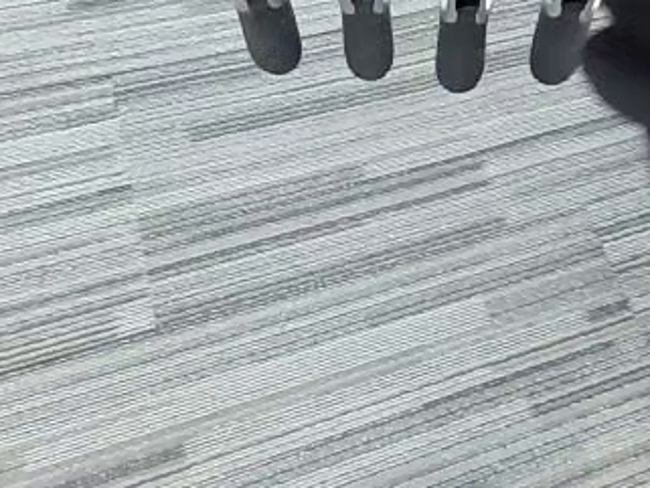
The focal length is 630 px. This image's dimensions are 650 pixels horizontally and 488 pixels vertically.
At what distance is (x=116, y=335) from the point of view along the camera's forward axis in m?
0.572

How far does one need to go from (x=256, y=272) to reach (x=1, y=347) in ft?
0.707

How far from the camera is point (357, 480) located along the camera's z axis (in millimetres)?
554

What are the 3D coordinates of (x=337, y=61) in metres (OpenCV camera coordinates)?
(0.013, -0.188, 0.646)

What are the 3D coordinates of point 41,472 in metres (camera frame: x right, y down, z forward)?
(-0.225, 0.183, 0.548)

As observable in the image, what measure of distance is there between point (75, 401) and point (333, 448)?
8.56 inches

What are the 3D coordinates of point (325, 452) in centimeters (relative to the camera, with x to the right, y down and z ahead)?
(0.2, 17.9, 55.8)

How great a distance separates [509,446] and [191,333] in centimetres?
30.0

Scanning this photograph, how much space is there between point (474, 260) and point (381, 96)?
0.193 m

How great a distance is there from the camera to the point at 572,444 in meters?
0.565

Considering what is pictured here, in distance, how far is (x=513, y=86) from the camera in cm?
65.3

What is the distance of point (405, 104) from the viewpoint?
2.092 ft

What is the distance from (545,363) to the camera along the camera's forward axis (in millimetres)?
577

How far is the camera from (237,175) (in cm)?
60.9

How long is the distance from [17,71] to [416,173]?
0.387 meters

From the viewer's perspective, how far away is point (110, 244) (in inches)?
23.19

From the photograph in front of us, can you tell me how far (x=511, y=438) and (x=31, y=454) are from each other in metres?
0.403

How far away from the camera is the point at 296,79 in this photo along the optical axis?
63.7 centimetres
